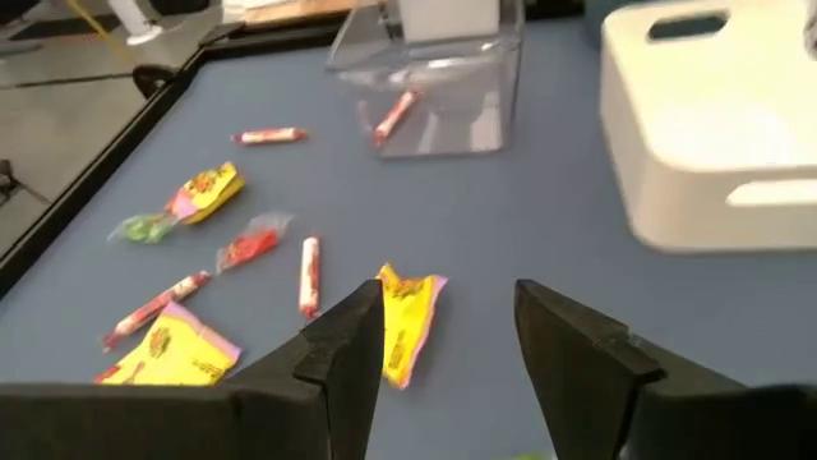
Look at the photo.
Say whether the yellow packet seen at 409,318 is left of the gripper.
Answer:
yep
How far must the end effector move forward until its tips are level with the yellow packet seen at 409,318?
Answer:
5.2 inches
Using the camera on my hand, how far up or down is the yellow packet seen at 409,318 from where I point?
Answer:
3.3 inches down
